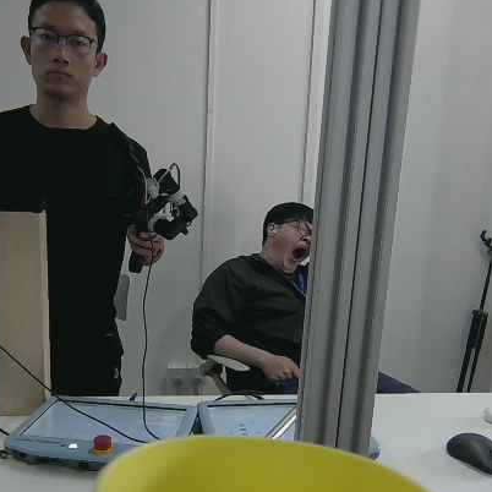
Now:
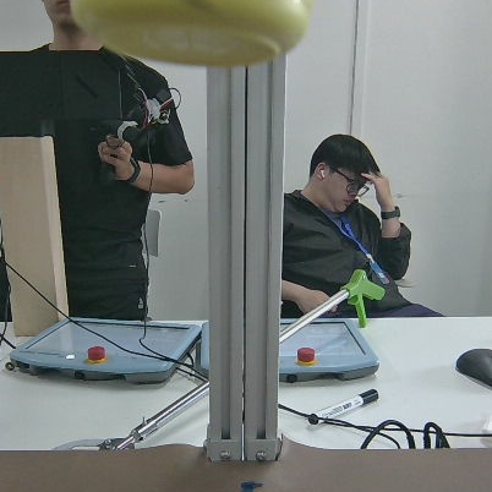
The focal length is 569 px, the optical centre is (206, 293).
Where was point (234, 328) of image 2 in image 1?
hidden
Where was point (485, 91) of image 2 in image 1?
[423, 167]
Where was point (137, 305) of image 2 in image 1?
[112, 375]
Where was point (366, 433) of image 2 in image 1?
out of view
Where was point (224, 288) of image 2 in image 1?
[319, 420]
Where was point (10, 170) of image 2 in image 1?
[4, 247]
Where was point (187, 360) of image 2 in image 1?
hidden
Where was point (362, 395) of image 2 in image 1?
hidden
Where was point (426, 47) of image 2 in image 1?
hidden
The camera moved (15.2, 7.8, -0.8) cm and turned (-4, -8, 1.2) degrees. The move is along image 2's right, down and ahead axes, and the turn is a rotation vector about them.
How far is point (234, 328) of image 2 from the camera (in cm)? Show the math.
In image 1: hidden, so can't triangulate
Depth by eye ≈ 49.3 cm
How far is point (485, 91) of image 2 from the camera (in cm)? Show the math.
In image 1: (423, 167)
Lens distortion: small
Without the rotation = (423, 167) rotated by (4, 8, -1.2) degrees = (522, 109)
Disparity in x = 522 - 485 = 37 px
Pixels from centre = 522 - 206 = 316 px
Depth = (focal length × move right - pixels from centre × move ahead) / disparity = (569 × 15.2 - 316 × (-0.8)) / 37 = (8648.8 - (-252.8)) / 37 = 8901.6 / 37 = 240.6 cm
